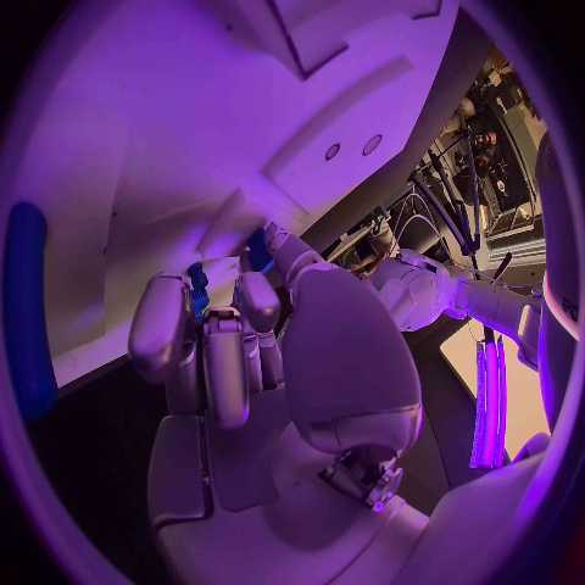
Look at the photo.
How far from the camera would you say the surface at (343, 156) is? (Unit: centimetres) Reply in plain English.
The surface at (343, 156) is at a depth of 10.6 cm.

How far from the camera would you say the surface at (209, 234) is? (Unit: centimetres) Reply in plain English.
The surface at (209, 234) is at a depth of 10.0 cm.

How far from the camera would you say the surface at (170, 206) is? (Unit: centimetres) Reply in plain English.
The surface at (170, 206) is at a depth of 6.3 cm.

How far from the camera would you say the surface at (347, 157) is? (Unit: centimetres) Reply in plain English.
The surface at (347, 157) is at a depth of 11.2 cm.

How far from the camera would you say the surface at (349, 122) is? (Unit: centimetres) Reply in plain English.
The surface at (349, 122) is at a depth of 7.5 cm.

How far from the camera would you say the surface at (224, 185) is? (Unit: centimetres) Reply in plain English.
The surface at (224, 185) is at a depth of 7.8 cm.

